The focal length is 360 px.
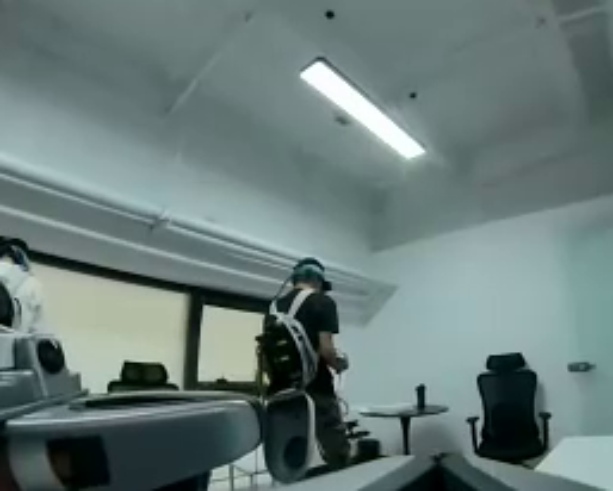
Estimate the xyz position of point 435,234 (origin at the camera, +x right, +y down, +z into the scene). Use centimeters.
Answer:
(142.5, -14.0, 390.6)

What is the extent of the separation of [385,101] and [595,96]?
2.066 meters

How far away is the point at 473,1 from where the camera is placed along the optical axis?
2147mm

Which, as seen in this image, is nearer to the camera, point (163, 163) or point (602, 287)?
point (602, 287)

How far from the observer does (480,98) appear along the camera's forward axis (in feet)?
9.884

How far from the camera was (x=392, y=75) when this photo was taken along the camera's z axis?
2.973 metres

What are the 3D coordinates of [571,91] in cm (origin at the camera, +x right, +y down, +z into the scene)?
(228.5, -151.5, 259.4)

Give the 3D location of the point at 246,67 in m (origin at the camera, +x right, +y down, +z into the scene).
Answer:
(-0.560, -1.482, 3.078)

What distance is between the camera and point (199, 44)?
9.261 ft

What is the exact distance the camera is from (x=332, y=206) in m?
4.323

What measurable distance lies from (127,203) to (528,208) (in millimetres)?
3391

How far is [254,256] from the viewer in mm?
3250

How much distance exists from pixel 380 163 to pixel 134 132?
2.540m

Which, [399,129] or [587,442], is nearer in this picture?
[587,442]

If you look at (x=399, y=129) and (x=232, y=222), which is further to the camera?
(x=232, y=222)

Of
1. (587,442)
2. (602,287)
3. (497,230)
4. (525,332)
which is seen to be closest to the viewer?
(587,442)

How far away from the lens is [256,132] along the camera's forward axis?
12.483ft

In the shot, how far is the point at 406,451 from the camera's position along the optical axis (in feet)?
9.816

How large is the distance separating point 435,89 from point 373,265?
228.4 cm

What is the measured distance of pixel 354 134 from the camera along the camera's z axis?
3.776 m

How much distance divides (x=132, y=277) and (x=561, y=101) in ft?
13.845

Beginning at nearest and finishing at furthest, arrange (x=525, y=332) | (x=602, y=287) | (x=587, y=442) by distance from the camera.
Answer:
(x=587, y=442) → (x=602, y=287) → (x=525, y=332)

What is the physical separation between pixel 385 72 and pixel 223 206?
1.854 m
